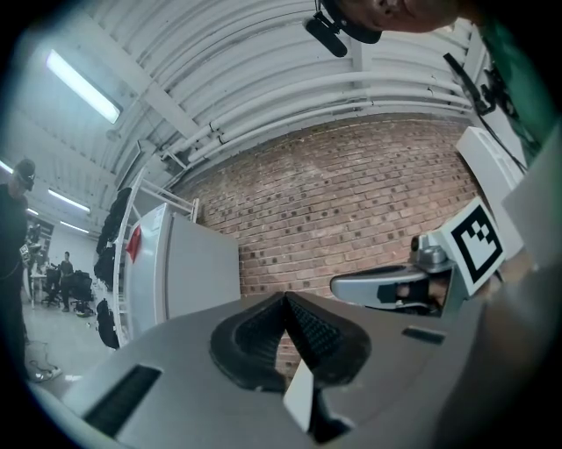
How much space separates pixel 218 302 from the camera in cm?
59.4

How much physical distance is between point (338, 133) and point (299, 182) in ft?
2.164

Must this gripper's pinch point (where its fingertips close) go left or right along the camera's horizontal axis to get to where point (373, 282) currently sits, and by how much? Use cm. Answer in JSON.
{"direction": "right", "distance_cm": 8.4}

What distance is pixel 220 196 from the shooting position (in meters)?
1.245

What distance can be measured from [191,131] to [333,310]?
1946 millimetres

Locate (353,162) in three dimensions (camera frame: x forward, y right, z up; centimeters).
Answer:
(90.2, 55.4, 47.8)

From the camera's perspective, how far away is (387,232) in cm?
68.5

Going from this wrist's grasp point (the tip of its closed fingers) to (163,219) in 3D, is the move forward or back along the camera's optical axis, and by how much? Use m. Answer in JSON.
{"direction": "forward", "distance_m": 0.311}

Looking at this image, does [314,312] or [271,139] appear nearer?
[314,312]

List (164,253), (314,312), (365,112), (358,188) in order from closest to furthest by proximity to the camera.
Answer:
(314,312)
(164,253)
(358,188)
(365,112)

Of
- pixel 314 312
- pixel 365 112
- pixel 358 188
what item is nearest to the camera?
pixel 314 312

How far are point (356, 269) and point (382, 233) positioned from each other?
273mm

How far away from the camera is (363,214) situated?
0.768 metres

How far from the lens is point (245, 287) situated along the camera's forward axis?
2.858 ft

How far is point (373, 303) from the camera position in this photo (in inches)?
4.34

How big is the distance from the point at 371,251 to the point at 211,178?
170.5 centimetres

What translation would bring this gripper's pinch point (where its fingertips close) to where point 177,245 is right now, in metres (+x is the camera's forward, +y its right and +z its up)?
(0.359, -0.445, -0.039)

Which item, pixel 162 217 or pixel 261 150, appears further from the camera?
pixel 261 150

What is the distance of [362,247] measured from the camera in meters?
0.715

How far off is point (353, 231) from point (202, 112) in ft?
6.496

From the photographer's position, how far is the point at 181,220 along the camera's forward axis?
0.513m

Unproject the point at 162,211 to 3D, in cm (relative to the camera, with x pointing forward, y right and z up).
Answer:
(42.9, -48.3, 5.0)

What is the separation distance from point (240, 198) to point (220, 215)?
0.243 meters

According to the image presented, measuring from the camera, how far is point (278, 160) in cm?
114.5

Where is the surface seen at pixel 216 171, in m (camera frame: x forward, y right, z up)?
(1.431, -0.784, 0.632)

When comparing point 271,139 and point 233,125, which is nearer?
point 233,125

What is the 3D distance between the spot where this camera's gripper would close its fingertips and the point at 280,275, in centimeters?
76.6
